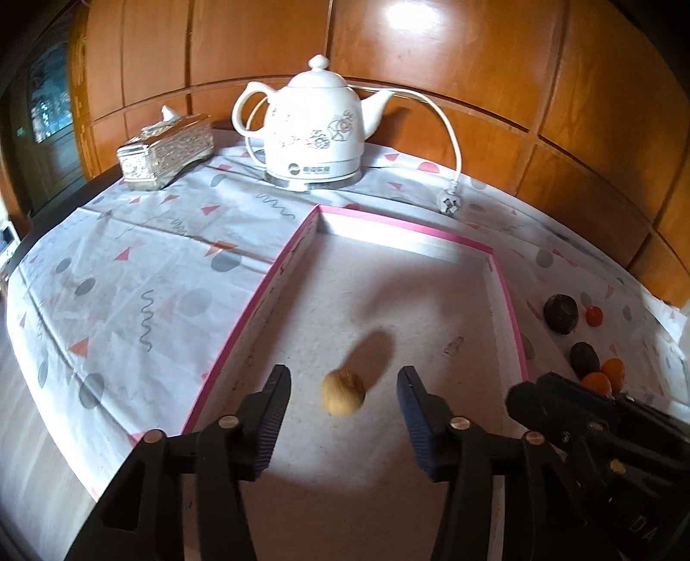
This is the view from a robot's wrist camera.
1. Using the white kettle at pixel (317, 125) as the origin, is the small yellow fruit at pixel (343, 392) up or down along the image's vertical axis?
[A] up
[B] down
[B] down
2. Which direction on screen, down or up, brings the small yellow fruit at pixel (343, 392) to the shallow pink-rimmed white tray at pixel (372, 294)?
[A] up
[B] down
[A] up
3. Taking the shallow pink-rimmed white tray at pixel (372, 294) as the reference, is the small yellow fruit at pixel (343, 392) closer or farther from the camera's point of view?
[A] closer
[B] farther
[A] closer
4. does moving the small yellow fruit at pixel (343, 392) to the white kettle at pixel (317, 125) mean bringing it closer to the camera or farther from the camera?
[A] closer
[B] farther
[B] farther
